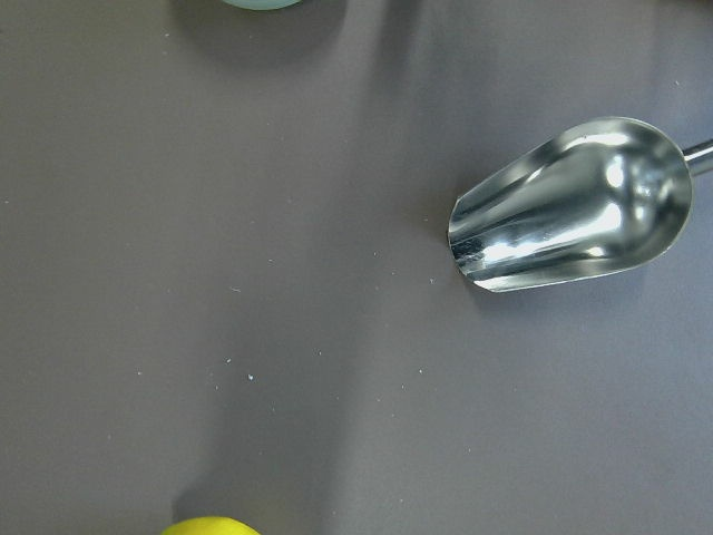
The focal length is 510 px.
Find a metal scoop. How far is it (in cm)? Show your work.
Pixel: (575, 205)
Edge pixels: (568, 130), (596, 276)
Apparent span = sqrt((596 - 568)**2 + (276 - 130)**2) = 149 px
Real span ~ 9.5 cm
Depth = focal length * real span / apparent span = 510 * 9.5 / 149 = 32.5 cm
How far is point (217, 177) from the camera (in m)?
0.373
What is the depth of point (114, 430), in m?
0.361
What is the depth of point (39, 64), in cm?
38.9
